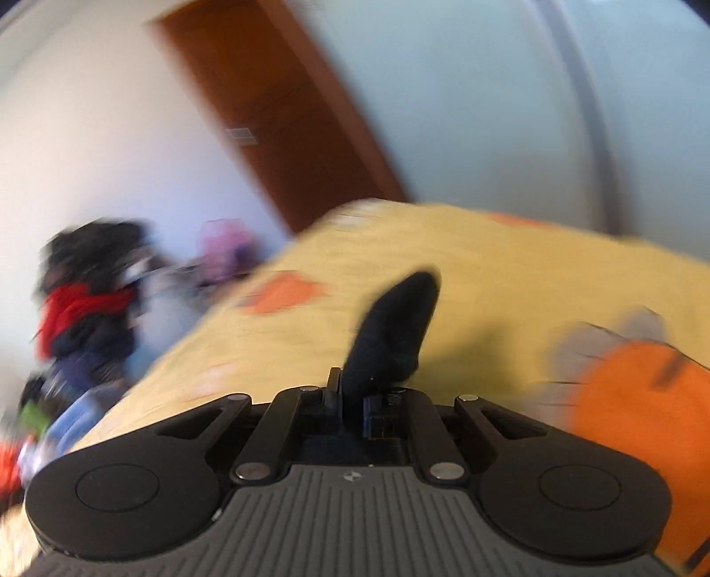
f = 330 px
The depth of the spot at (234, 121) is 1.77 m.
The photo places the spot at (168, 144) at a depth of 1.69 m.
The camera is separated from the spot at (439, 184) by 0.97 m.
Comparing the spot at (205, 80) and the spot at (533, 99), the smaller distance from the camera belongs to the spot at (533, 99).
